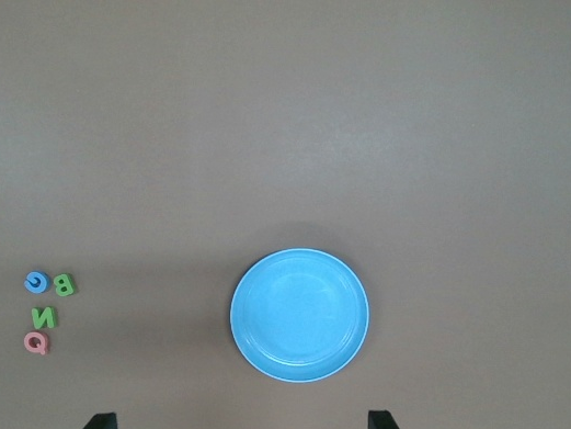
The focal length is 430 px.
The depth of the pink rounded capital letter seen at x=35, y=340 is 63.2 cm.
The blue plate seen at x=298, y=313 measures 19.8 cm across.
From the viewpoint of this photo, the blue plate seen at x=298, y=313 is 62.4 cm away.
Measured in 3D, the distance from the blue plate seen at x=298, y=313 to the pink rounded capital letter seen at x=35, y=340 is 39.6 cm.
